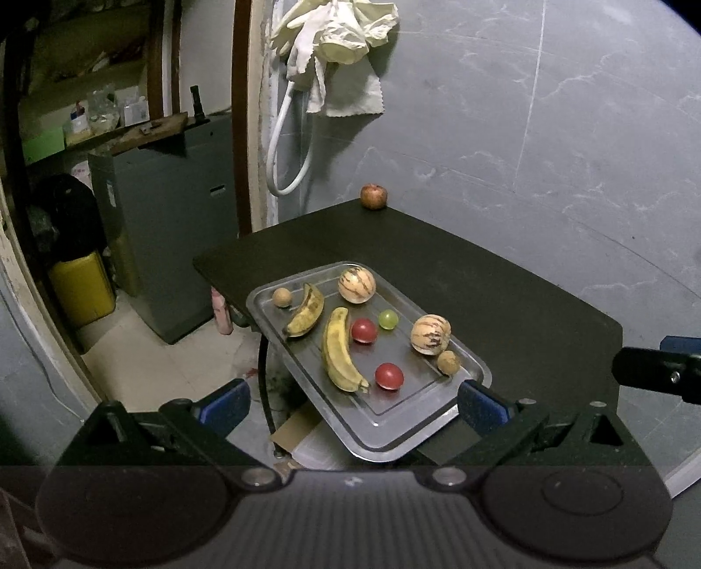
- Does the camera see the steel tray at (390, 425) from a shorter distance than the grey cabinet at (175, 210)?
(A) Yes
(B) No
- A
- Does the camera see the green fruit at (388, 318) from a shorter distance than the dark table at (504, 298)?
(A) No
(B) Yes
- B
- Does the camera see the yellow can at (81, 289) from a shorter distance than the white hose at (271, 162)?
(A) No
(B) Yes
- A
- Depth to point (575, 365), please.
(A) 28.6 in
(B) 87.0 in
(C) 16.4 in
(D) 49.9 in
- C
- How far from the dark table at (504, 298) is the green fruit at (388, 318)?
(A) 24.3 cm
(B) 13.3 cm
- A
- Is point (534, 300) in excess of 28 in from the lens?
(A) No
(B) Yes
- A
